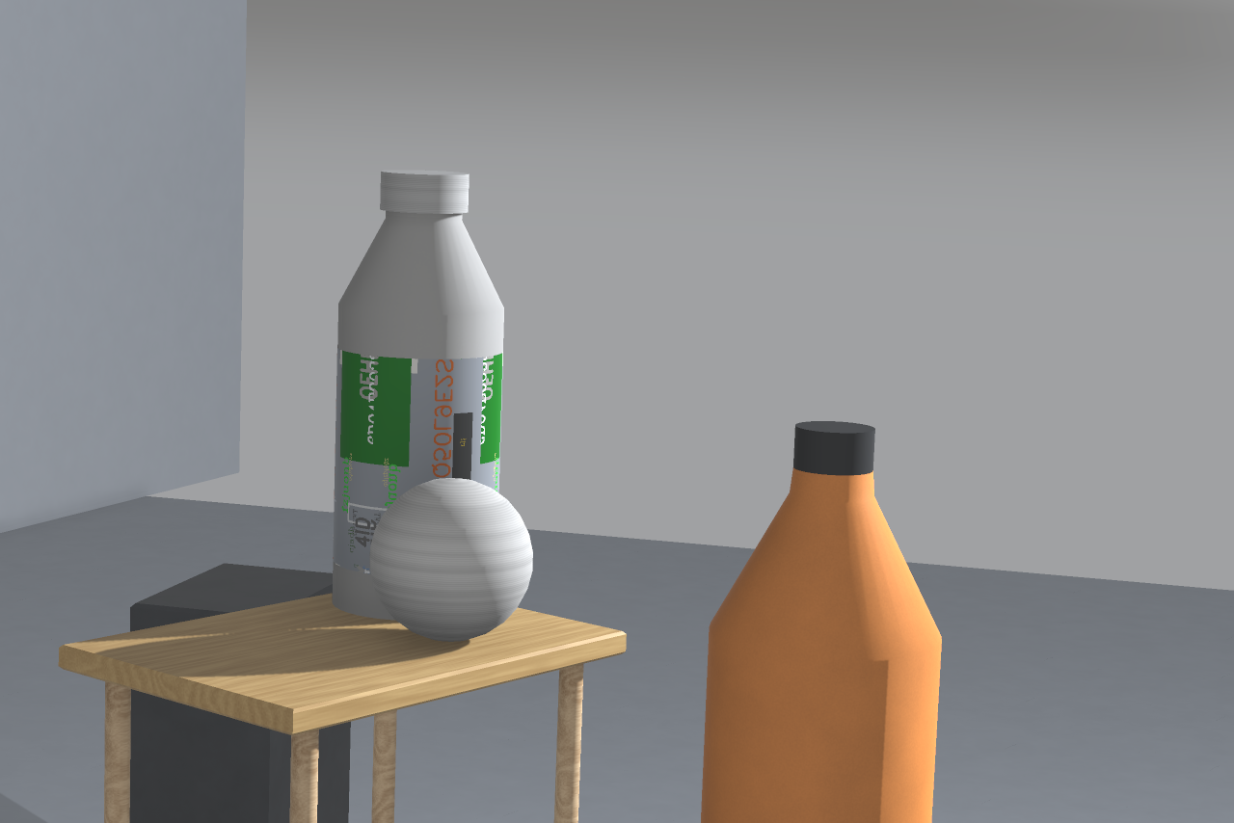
Question: Tell which is farther away: the ball near column 451, row 559 or the spot at column 946, row 805.
Answer: The spot at column 946, row 805.

Question: between the bottle near column 412, row 369 and the spot at column 218, row 113 which is further from camera
Answer: The spot at column 218, row 113.

Question: Say which is nearer to the lens: the spot at column 146, row 167 or the spot at column 357, row 363.
Answer: The spot at column 357, row 363.

Question: Is the spot at column 113, row 482 further away from the camera than the spot at column 179, row 782? Return a boolean.
Answer: True

Question: Report the depth value at the spot at column 774, row 519.
Answer: 0.9 m.

Question: how far is it the spot at column 146, row 167 to the ball near column 451, row 559
Answer: 5.2 m.

